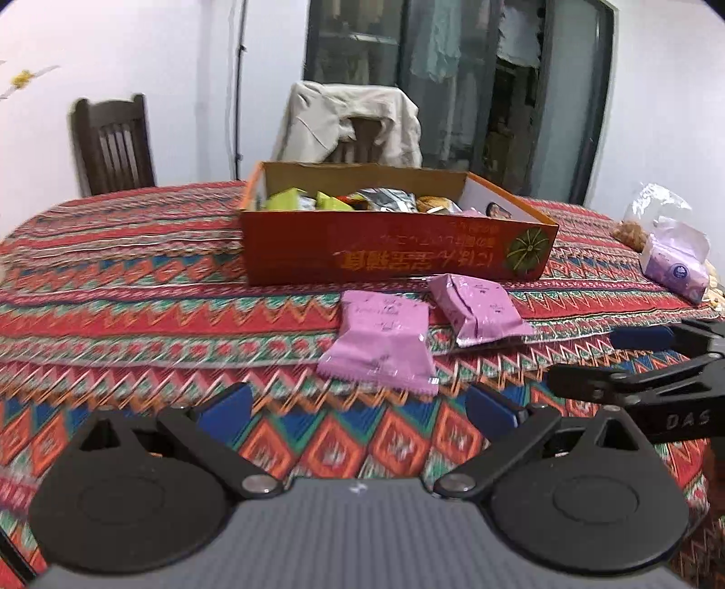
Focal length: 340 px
farthest of the surface at x=297, y=261 and the beige jacket @ x=317, y=118: the beige jacket @ x=317, y=118
measured depth of the tabletop @ x=135, y=317: 22.8 centimetres
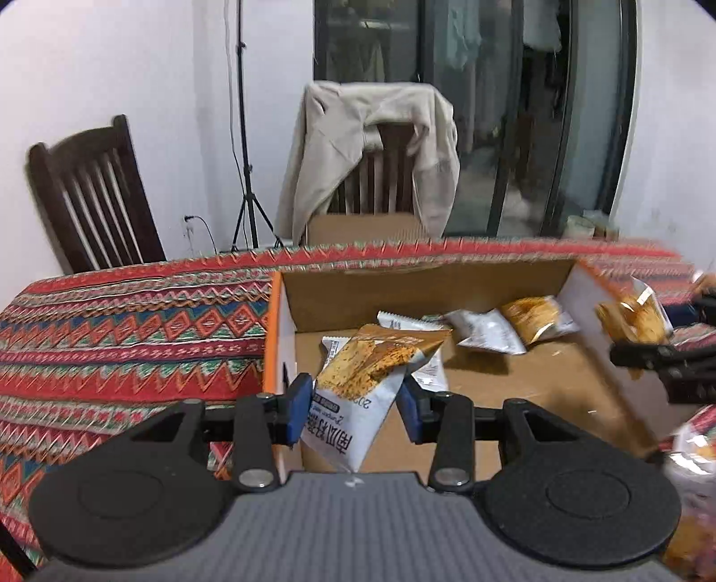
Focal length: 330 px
farthest of the beige jacket @ x=372, y=143 and the open cardboard box @ x=403, y=278: the beige jacket
measured depth of the surface at x=383, y=47: 139.7 centimetres
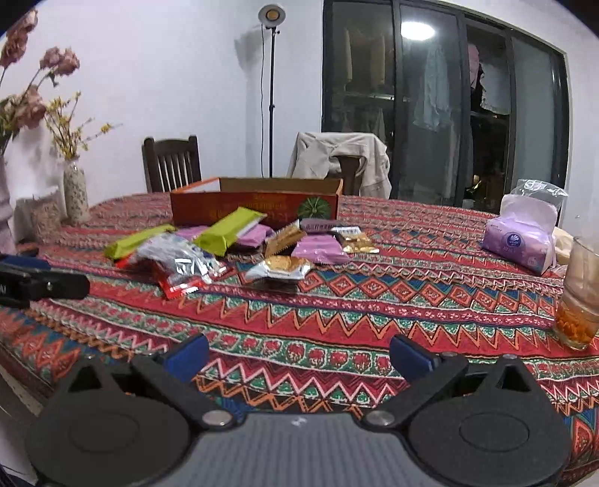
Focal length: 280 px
farthest of the purple tissue pack @ x=518, y=244 and the surface at x=310, y=81: the surface at x=310, y=81
measured depth of the surface at x=358, y=345: 21.2 centimetres
